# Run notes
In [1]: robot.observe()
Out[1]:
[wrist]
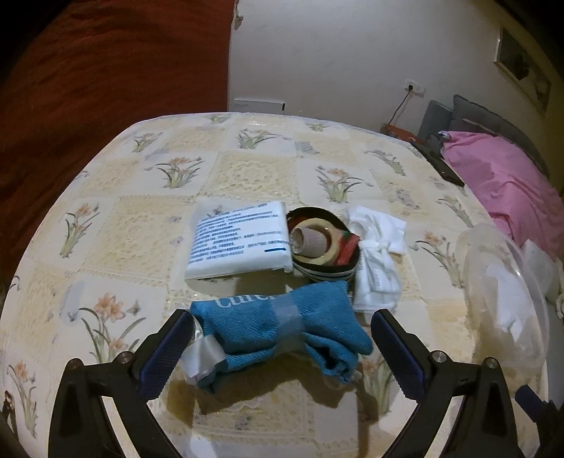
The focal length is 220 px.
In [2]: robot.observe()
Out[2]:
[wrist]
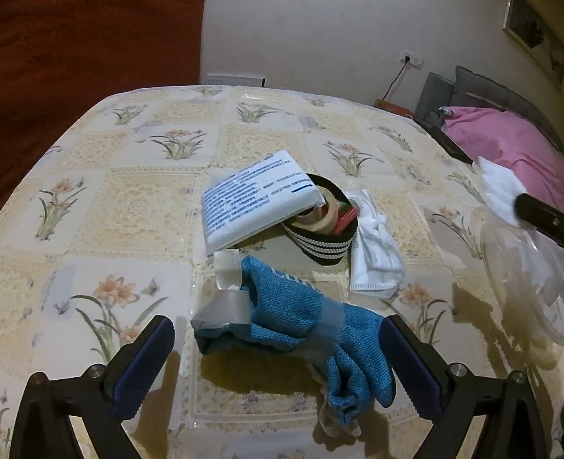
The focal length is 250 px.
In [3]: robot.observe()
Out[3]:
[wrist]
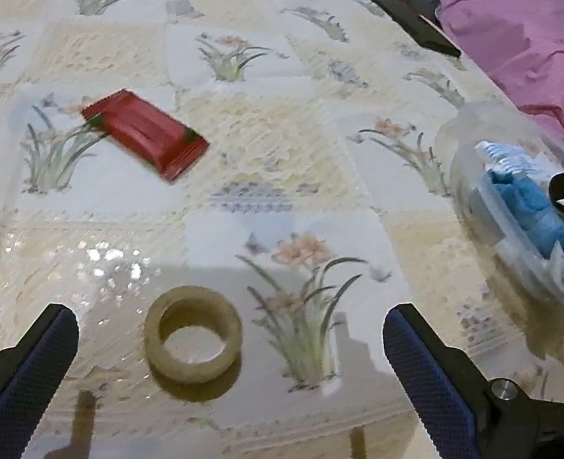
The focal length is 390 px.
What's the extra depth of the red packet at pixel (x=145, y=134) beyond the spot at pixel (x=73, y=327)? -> by 9.6 cm
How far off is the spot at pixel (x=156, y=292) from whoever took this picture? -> Looks like 15.8 cm.
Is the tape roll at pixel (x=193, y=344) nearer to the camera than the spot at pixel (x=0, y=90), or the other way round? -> The tape roll at pixel (x=193, y=344) is closer to the camera.
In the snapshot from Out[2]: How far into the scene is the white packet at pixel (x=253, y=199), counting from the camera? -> It's roughly 15.5 cm from the lens.
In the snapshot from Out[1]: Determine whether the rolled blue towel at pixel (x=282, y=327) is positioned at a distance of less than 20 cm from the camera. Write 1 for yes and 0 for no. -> 1
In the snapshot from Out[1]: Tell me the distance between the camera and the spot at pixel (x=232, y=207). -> Estimated at 20.5 cm.
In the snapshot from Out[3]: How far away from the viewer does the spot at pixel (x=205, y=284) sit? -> Its depth is about 16.8 cm.
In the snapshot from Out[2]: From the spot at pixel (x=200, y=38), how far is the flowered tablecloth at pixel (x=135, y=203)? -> About 166.9 cm apart.
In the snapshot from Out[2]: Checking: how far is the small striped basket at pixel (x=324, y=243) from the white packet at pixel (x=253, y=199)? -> Close to 5.4 cm.
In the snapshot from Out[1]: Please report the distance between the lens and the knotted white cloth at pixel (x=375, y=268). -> Roughly 15.1 cm.
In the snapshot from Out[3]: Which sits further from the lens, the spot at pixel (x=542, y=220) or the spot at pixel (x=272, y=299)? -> The spot at pixel (x=542, y=220) is the more distant one.
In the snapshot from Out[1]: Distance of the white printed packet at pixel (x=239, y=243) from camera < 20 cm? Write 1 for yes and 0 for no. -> 1
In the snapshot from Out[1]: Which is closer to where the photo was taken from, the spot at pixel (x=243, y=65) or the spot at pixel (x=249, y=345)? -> Going with the spot at pixel (x=249, y=345).
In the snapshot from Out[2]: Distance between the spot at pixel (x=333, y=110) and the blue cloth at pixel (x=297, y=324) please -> I get 39.0 cm.
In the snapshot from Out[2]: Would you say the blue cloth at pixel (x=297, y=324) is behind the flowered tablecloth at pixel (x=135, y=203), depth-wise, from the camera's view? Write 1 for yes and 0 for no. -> 0
